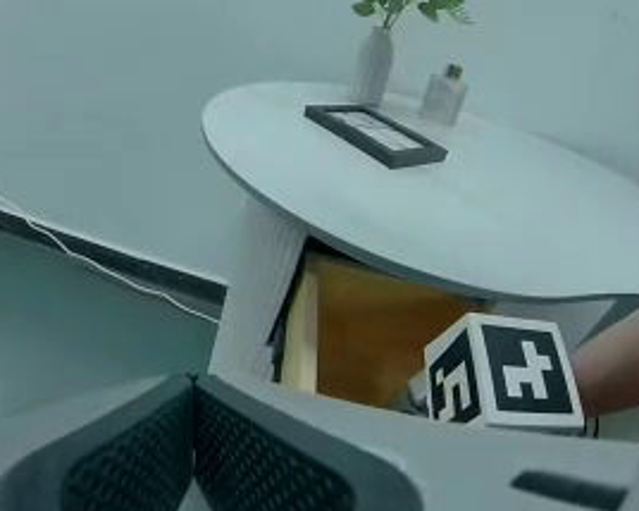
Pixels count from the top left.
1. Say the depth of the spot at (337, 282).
46.7 cm
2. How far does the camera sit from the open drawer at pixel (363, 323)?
50.6 cm
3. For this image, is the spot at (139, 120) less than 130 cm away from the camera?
Yep
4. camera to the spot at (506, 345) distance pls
21.1 cm
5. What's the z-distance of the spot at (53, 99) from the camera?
73.5 cm
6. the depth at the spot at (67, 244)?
102.3 cm
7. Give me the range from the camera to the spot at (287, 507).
7.3 cm
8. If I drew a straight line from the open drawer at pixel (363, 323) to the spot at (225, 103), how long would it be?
34.6 cm
